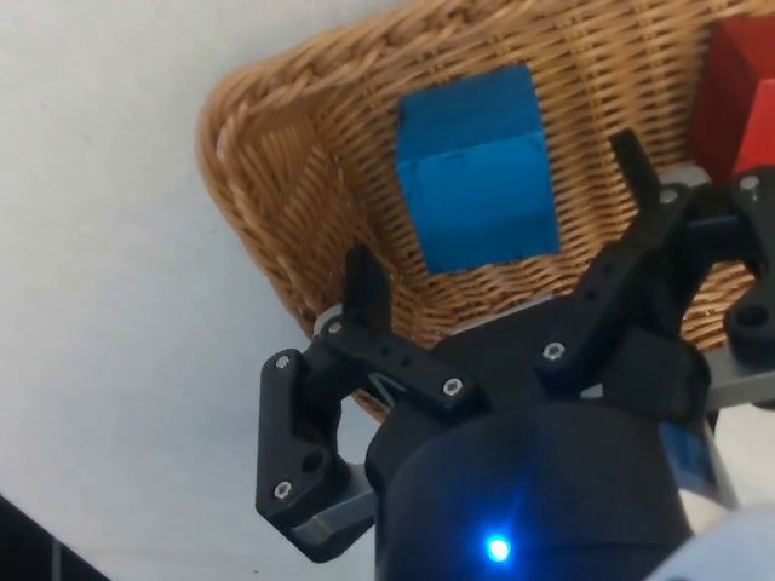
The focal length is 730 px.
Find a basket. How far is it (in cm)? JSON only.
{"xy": [297, 127], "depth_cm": 27.9}
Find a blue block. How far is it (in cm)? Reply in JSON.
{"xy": [472, 160], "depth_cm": 23.9}
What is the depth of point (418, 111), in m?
0.265
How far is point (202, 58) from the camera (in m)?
0.286
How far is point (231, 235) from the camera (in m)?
0.346
